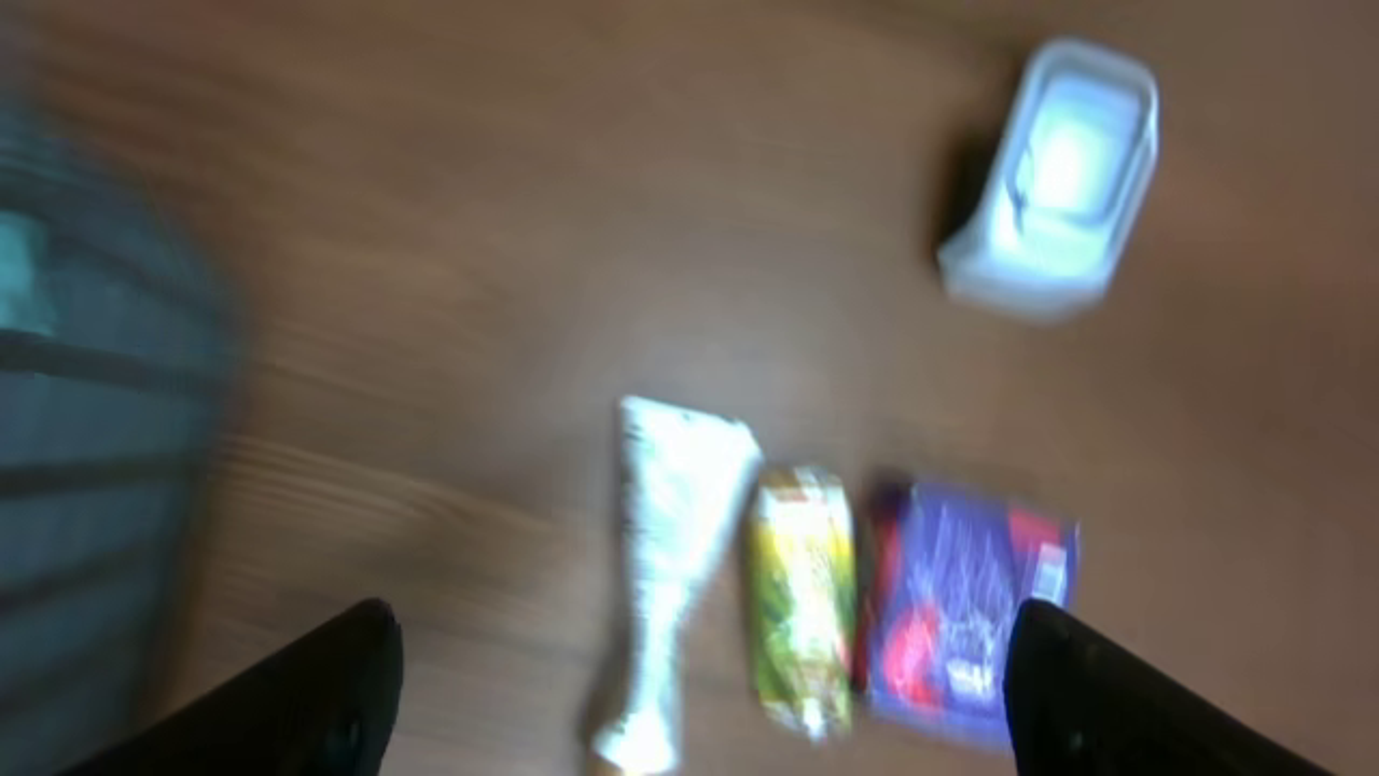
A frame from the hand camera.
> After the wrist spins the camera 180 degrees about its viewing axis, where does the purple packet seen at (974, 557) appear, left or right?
left
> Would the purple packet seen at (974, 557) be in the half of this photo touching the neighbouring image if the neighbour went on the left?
no
